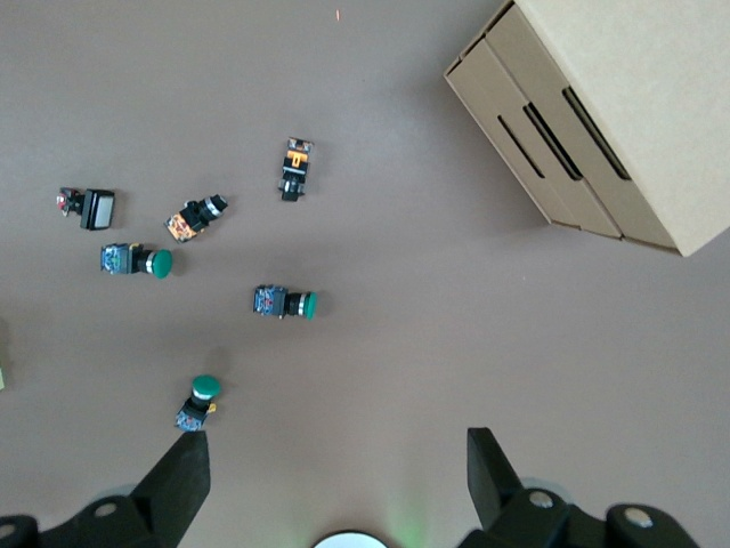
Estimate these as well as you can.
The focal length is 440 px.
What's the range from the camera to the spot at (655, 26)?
Maybe 312 mm.

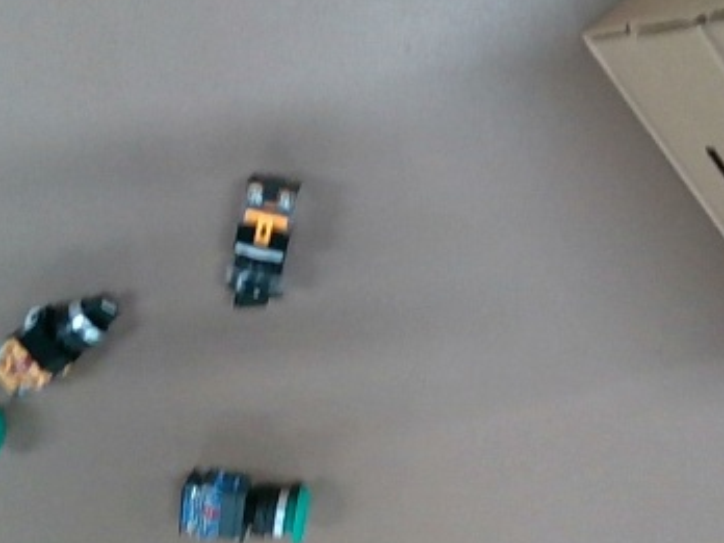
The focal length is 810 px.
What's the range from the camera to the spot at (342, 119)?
Maybe 471 mm.

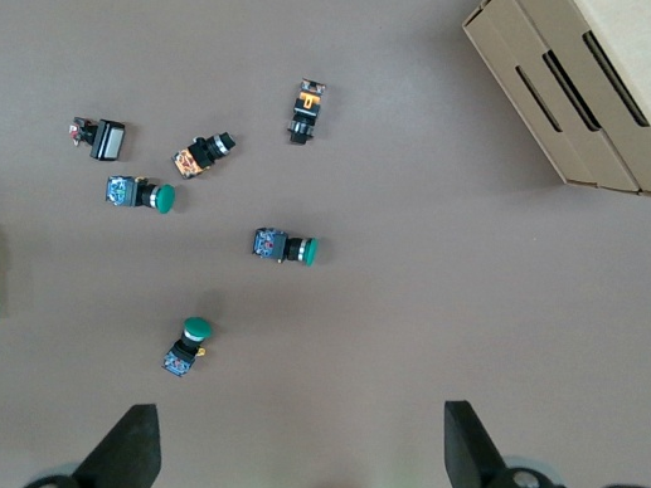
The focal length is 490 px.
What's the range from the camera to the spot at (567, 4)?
Maybe 362 mm.

